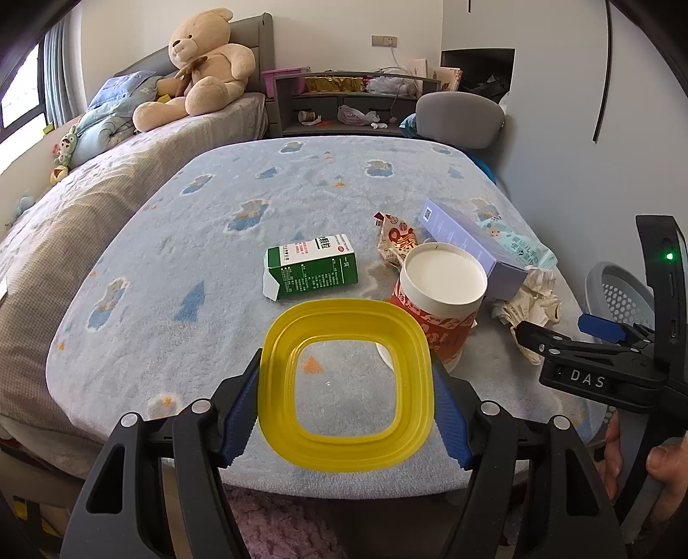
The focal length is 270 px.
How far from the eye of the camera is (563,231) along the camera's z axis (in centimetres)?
53.8

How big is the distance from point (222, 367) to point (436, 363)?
162 mm

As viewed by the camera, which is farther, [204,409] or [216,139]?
[216,139]

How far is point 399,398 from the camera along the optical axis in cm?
10.4

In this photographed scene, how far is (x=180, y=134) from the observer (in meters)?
0.62

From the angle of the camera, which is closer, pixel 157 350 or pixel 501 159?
pixel 157 350

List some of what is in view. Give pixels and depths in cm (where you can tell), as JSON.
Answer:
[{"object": "lilac box", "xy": [469, 241], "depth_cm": 20.0}, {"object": "teddy bear", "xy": [202, 65]}, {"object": "yellow plastic container", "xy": [348, 387], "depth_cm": 17.9}, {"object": "grey chair", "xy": [460, 116], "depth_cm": 71.5}, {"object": "snack wrapper", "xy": [396, 241], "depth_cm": 27.1}]

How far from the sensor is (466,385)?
0.09 metres

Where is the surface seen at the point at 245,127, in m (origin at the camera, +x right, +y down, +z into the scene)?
(-0.491, -0.814, 1.044)

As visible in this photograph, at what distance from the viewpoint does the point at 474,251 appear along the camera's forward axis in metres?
0.19

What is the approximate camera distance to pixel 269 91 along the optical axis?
46.01 inches

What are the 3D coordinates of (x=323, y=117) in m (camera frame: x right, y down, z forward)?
(-0.129, -1.010, 1.274)

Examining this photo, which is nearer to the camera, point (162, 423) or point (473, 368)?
point (162, 423)

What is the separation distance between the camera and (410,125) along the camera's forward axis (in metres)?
0.87

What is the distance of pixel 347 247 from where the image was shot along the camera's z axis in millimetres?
234

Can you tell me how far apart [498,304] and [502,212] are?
0.23 m

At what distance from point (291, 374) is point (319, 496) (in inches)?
3.79

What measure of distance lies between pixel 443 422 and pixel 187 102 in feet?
4.31
